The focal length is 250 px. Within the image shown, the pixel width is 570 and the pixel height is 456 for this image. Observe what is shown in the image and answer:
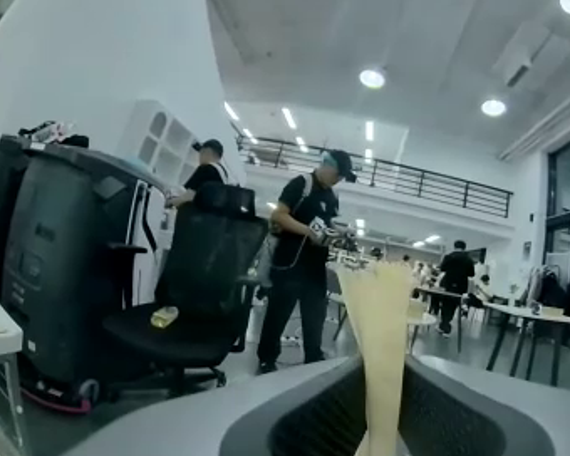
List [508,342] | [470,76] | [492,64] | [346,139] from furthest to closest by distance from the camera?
[346,139], [470,76], [492,64], [508,342]

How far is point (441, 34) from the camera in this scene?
12.164 feet

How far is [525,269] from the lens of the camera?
147.53 inches

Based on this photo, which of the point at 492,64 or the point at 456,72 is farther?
the point at 456,72

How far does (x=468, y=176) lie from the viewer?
5363 mm

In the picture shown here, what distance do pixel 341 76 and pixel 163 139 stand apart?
514.8 centimetres

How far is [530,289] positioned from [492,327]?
1.24 m

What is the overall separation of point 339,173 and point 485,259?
6.65m

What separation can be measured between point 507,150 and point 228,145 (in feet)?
21.78

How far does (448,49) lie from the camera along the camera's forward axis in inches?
154.15

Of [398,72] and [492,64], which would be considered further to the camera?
[398,72]

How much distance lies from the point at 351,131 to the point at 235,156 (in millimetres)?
4288

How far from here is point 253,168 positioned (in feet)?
23.83

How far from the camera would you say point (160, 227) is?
146.6 cm

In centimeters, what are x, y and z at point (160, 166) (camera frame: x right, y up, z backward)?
(-133.1, 62.2, -272.1)

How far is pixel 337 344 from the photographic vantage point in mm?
2495

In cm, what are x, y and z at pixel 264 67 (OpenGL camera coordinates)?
(-82.4, 439.8, -666.2)

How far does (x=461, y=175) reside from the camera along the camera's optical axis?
5.46m

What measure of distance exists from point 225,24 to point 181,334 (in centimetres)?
714.9

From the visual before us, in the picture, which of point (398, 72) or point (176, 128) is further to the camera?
point (398, 72)

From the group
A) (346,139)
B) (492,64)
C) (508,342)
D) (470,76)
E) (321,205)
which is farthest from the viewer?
(346,139)

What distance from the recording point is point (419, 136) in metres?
6.18

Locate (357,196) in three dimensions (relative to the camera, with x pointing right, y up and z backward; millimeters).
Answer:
(1802, 800, -6213)
